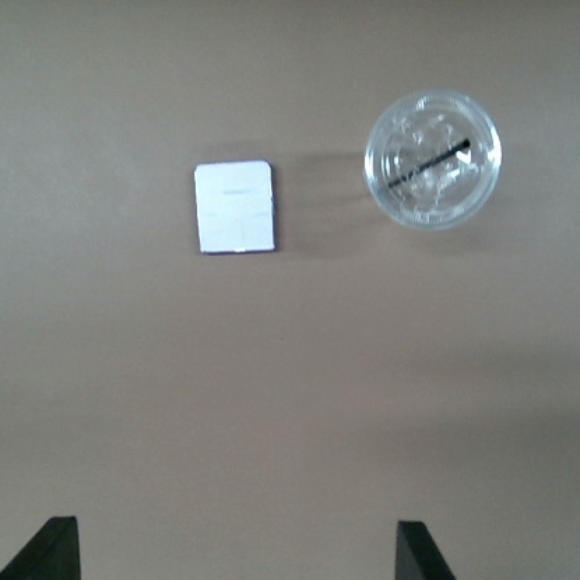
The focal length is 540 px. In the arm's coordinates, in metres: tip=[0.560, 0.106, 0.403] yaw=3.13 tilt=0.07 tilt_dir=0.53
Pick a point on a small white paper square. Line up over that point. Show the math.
Small white paper square: at (234, 192)
Spot straight below the gripper: (288, 335)
Gap right in the picture: about -0.051 m
Gap up in the picture: about 0.143 m
Picture right, in the arm's axes = (cos(yaw), sin(yaw)) = (cos(3.13), sin(3.13)) = (-1.000, 0.012)
Picture up, in the arm's axes = (-sin(yaw), cos(yaw)) = (-0.012, -1.000)
Move = gap right * picture right + gap up * picture up = -0.051 * (-1.000, 0.012) + 0.143 * (-0.012, -1.000) = (0.049, -0.144) m
Target = tip + move = (0.560, 0.106) + (0.049, -0.144) = (0.609, -0.038) m
Distance to move = sqrt(0.049^2 + (-0.144)^2) = 0.152 m
Lined up before the move (within 0.02 m)? 0.152 >= 0.02, so no
